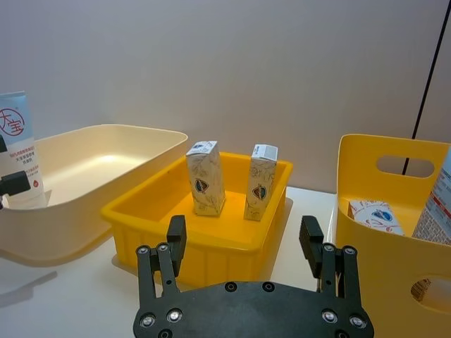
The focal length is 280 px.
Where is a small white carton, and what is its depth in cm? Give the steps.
Position in the image: (202, 158)
Endpoints: (200, 141), (211, 214)
Size in the image = √((211 - 200)² + (214 - 141)²) = 74 px
True size ≈ 11.0 cm
Distance = focal length × true size / size in the image = 280 × 11.0 / 74 = 41.6 cm
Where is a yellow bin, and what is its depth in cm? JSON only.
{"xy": [229, 248], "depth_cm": 24.4}
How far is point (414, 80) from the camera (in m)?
0.406
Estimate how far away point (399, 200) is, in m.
0.450
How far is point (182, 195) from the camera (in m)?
0.458
